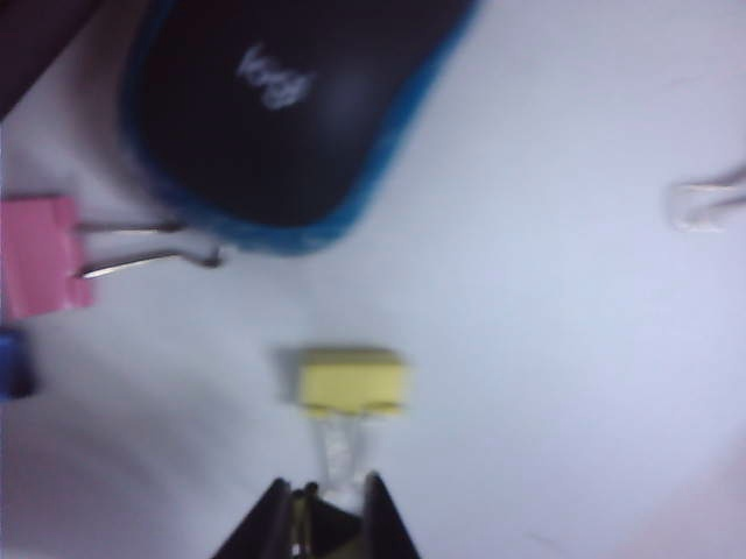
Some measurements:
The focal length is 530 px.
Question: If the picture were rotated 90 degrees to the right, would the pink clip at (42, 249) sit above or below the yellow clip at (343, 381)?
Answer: above

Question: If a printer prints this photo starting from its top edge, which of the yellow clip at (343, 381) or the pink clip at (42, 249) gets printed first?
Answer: the pink clip

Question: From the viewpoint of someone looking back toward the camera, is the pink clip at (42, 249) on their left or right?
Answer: right

